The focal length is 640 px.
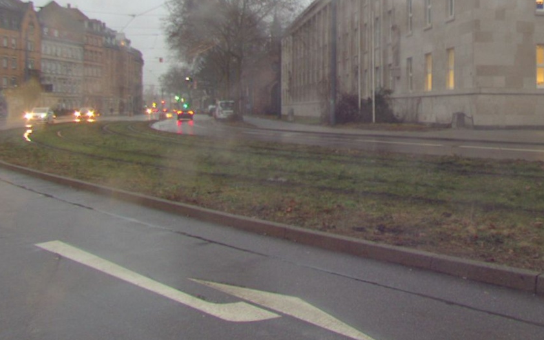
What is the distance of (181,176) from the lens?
13099 millimetres

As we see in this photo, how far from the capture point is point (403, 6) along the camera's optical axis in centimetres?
3783

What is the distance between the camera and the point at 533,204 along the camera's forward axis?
8474 millimetres

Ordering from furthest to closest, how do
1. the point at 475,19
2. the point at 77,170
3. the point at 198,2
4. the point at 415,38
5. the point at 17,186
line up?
the point at 198,2 → the point at 415,38 → the point at 475,19 → the point at 77,170 → the point at 17,186

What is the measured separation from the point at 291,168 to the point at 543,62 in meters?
18.9

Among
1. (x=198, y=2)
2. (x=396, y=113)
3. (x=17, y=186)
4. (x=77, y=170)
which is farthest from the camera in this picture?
(x=198, y=2)

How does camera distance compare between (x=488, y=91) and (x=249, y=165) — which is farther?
(x=488, y=91)

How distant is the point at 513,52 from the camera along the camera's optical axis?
91.3ft

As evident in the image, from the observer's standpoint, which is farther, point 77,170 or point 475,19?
point 475,19

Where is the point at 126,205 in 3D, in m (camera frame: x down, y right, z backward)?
(0.49, -2.12, -10.13)

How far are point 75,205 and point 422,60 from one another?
2758 centimetres

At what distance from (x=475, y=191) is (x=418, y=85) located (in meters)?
26.2

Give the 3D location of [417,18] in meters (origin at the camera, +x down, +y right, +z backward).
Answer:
(-8.28, 8.26, -35.15)

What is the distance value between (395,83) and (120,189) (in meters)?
31.2

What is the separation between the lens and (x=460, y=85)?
29484mm

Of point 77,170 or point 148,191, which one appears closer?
point 148,191

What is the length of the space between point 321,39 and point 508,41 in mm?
38795

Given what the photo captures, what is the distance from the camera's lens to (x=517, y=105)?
28.1m

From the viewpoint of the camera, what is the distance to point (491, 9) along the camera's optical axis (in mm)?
27566

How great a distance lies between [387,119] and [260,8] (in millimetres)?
26619

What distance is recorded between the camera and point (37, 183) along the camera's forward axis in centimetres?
1303

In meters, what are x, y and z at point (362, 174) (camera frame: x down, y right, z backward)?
(0.10, 1.85, -13.04)

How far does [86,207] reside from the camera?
9.81 m
